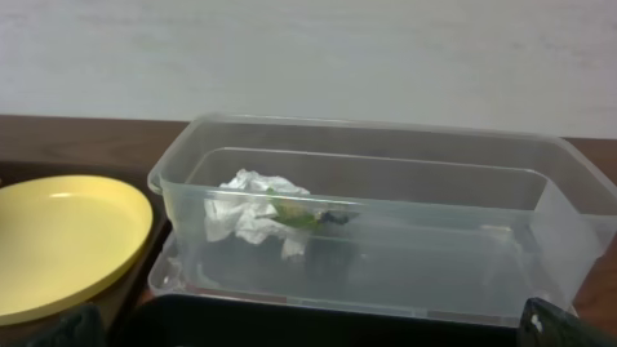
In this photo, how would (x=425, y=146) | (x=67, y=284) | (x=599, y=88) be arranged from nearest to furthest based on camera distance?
(x=67, y=284) < (x=425, y=146) < (x=599, y=88)

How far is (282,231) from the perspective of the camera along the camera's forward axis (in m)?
0.285

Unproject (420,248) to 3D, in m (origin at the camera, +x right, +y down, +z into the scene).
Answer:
(0.075, 0.051, 0.282)

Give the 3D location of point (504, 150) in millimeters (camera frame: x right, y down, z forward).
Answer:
(168, -20, 361)

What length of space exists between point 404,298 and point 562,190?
15.3 centimetres

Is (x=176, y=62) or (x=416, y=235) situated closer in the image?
(x=416, y=235)

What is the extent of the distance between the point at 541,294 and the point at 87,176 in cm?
44.9

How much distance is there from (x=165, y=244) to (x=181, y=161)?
0.084m

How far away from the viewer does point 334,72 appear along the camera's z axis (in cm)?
57.3

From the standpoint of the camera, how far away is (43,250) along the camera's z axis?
0.350 meters

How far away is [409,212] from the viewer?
267 millimetres

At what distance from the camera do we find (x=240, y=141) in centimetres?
37.8

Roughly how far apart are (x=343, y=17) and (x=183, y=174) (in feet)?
1.087

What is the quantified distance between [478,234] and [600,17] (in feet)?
1.455

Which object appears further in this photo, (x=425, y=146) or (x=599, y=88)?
(x=599, y=88)

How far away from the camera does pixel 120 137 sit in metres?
0.560

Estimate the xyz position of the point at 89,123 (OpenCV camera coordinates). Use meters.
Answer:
(-0.313, -0.072, 0.594)

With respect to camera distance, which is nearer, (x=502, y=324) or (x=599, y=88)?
(x=502, y=324)

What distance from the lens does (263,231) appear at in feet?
0.939

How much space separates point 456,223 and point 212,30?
418 mm

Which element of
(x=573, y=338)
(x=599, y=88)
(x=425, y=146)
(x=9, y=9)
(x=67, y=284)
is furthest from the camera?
(x=599, y=88)

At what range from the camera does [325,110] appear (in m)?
0.600

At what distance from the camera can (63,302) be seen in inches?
11.38
